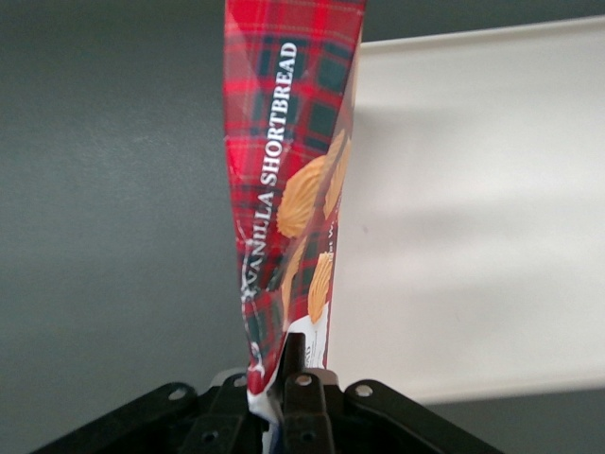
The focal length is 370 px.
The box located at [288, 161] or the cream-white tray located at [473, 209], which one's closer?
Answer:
box
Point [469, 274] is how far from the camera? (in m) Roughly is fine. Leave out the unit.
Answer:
0.28
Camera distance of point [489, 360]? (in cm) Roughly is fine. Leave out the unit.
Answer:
29
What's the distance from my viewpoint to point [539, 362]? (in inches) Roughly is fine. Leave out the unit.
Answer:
11
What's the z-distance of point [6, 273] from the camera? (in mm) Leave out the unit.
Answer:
274
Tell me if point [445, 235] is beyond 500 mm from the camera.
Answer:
no
